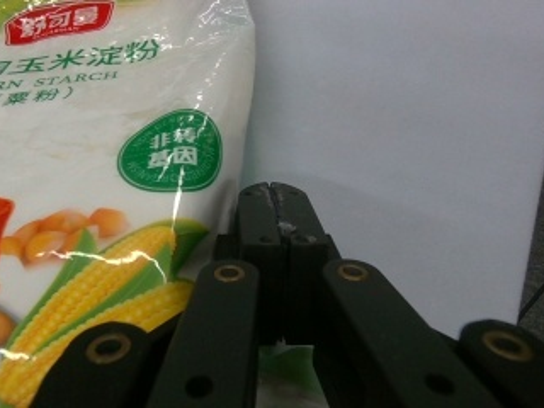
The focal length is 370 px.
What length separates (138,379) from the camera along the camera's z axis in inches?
2.07

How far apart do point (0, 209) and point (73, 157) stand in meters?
0.02

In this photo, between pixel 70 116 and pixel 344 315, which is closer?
pixel 344 315

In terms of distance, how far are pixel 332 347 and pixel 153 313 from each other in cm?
3.8

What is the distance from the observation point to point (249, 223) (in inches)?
3.48

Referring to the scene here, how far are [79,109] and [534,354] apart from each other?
13.8cm

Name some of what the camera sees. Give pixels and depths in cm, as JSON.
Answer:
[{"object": "bag", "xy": [58, 170], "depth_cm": 10.4}]

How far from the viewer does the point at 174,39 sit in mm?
147

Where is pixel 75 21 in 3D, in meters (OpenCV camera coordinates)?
(-0.087, -0.081, 0.157)

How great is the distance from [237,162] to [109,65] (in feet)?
0.24

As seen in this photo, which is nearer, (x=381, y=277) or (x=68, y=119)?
(x=381, y=277)

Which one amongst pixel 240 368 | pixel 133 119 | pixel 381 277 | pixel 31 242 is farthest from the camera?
pixel 133 119

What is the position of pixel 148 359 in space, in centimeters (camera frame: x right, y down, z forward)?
(-2.0, 2.5, 5.7)

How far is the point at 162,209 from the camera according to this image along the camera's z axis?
0.09 metres

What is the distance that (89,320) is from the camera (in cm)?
8.2

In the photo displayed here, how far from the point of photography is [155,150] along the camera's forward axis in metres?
0.10

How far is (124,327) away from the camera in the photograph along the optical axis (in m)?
0.06

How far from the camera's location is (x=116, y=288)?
8.4cm
